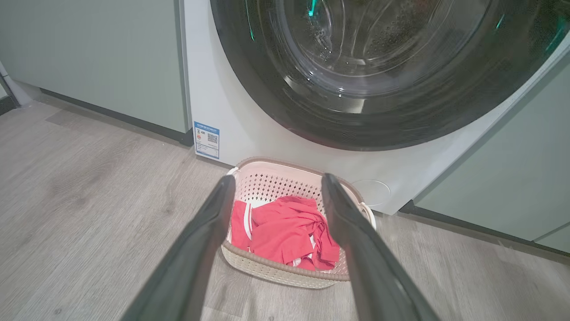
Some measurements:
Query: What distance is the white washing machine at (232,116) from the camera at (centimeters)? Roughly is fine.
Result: I'd say 52 cm.
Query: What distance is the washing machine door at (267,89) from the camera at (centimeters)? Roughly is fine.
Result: I'd say 42 cm.
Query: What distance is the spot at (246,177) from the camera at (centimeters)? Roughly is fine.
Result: I'd say 54 cm.
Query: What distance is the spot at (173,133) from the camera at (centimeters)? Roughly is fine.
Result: I'd say 66 cm.
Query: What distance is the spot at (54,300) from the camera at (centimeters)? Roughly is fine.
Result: I'd say 38 cm.
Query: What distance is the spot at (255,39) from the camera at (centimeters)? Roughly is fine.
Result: I'd say 37 cm.
